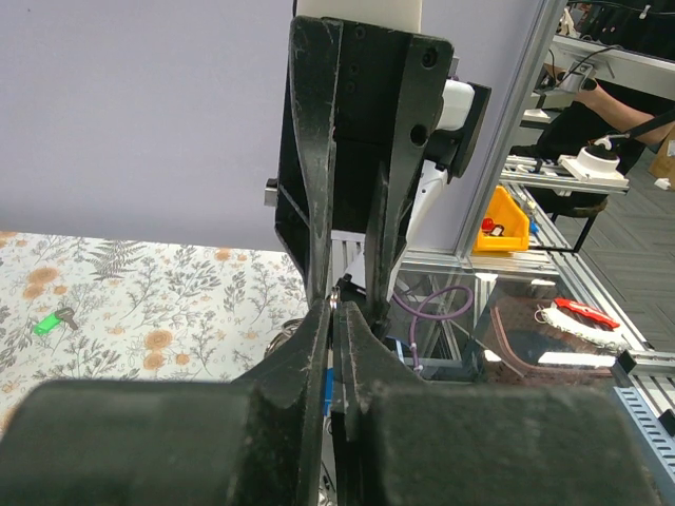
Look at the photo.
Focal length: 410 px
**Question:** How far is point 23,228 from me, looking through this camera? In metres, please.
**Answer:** 0.835m.

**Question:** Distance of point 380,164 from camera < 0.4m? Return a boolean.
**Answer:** True

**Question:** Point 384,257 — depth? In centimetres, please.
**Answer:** 16.2cm.

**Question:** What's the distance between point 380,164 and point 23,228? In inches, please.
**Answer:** 36.7in.

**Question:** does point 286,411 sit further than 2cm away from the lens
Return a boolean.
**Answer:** True

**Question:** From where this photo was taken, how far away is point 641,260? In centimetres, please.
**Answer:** 251.7cm.

